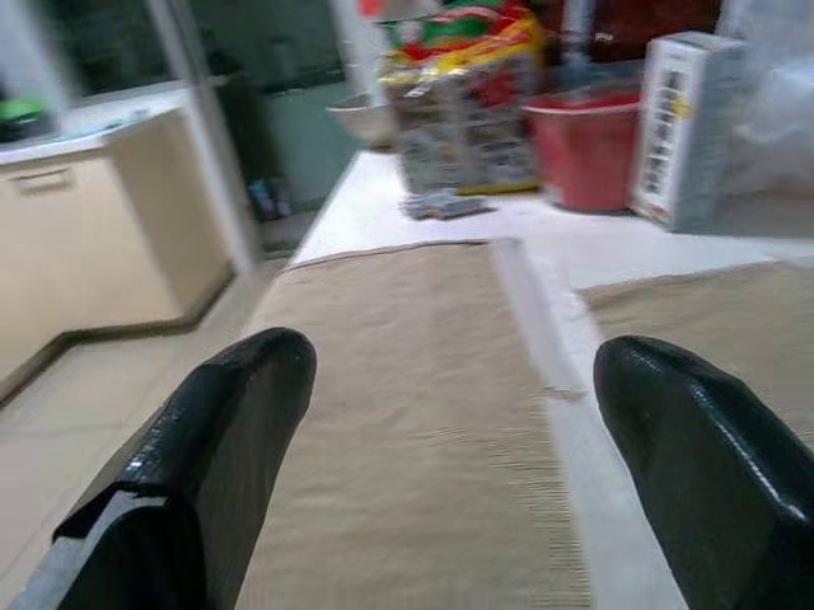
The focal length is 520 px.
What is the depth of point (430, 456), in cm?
21.9
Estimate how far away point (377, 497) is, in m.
0.204
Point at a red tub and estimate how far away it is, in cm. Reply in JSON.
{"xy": [583, 130], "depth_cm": 37.9}
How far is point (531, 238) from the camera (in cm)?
39.6
